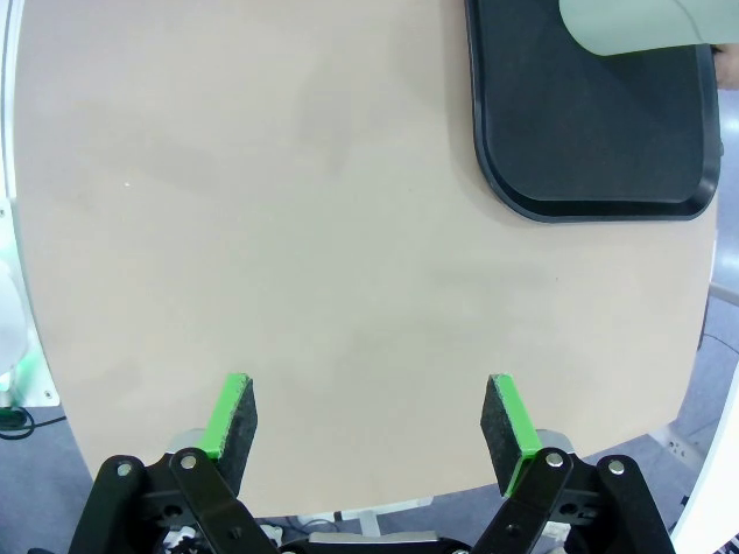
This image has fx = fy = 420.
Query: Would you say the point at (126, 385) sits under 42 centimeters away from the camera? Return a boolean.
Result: True
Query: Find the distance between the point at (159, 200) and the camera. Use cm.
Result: 24.8
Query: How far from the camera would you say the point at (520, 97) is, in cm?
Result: 25.8
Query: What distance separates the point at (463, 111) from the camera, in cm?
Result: 26.3
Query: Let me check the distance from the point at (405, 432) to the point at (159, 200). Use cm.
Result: 25.0
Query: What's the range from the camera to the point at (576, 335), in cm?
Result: 32.0
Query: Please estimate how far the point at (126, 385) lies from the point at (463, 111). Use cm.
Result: 31.2
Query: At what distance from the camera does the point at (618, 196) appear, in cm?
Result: 28.7
